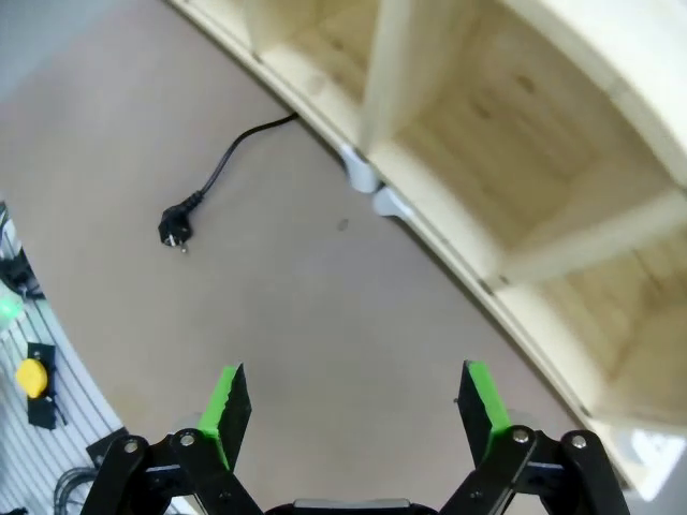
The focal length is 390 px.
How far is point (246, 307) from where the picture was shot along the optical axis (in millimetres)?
419

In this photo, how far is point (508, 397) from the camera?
1.369ft

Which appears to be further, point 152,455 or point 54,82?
point 54,82

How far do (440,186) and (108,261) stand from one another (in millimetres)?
397

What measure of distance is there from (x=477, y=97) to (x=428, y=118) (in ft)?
0.245

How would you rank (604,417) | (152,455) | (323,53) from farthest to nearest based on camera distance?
(323,53)
(604,417)
(152,455)

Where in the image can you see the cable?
[231, 155]

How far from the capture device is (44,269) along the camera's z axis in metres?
0.406

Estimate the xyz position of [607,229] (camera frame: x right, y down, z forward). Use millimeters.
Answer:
(153, -21, 189)

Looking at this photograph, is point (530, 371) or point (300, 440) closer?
point (300, 440)

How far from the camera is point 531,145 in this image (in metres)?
0.404

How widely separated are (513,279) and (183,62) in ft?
1.698

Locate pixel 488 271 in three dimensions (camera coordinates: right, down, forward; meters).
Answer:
(0.146, 0.007, 0.375)

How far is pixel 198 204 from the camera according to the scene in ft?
1.398

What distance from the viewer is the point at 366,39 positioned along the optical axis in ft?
1.398

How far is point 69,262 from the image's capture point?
0.412 m

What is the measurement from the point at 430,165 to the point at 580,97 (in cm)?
17.8

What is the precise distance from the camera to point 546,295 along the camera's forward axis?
374 millimetres
